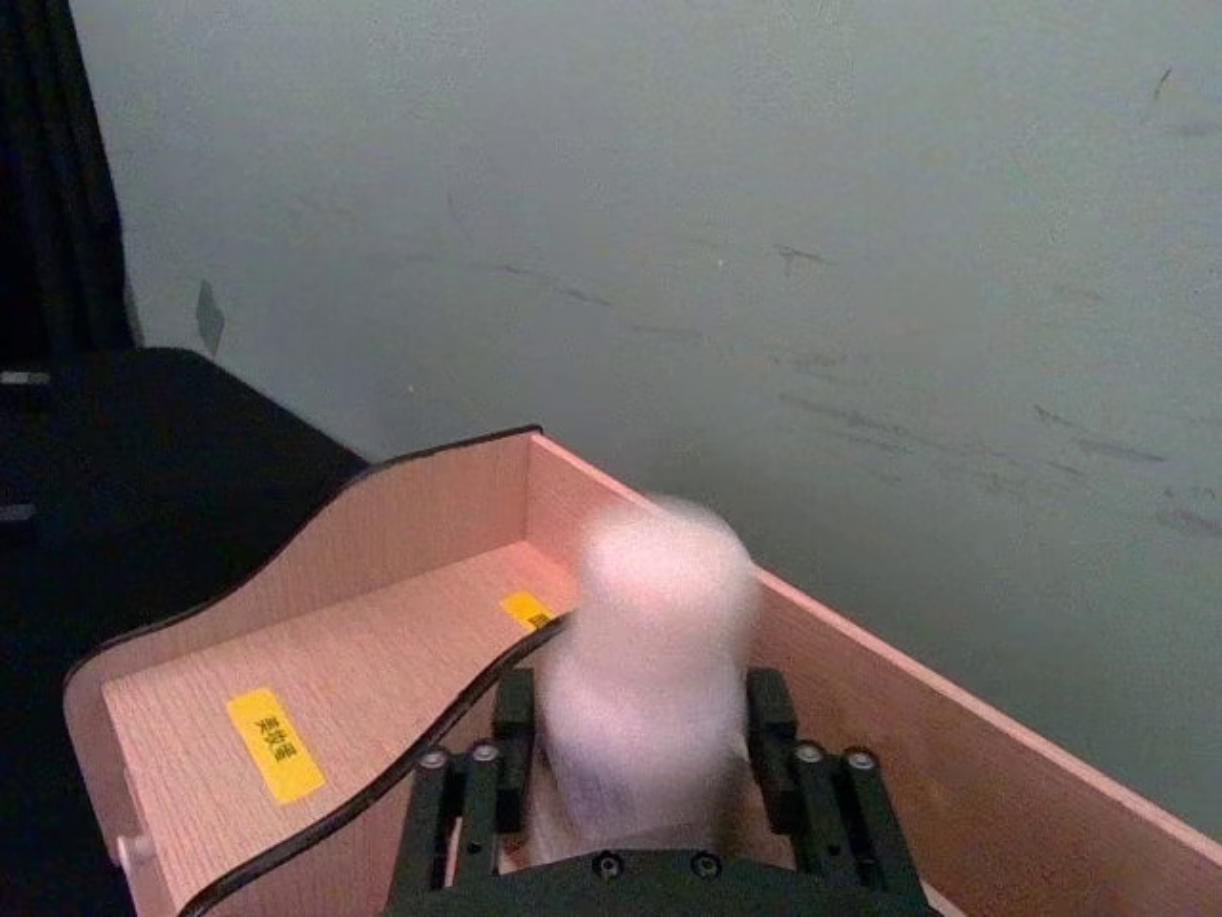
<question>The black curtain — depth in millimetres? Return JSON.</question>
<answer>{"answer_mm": 804}</answer>
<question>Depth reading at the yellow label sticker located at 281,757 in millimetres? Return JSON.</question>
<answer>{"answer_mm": 228}</answer>
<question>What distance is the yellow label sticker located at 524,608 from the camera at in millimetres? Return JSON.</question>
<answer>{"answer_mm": 306}</answer>
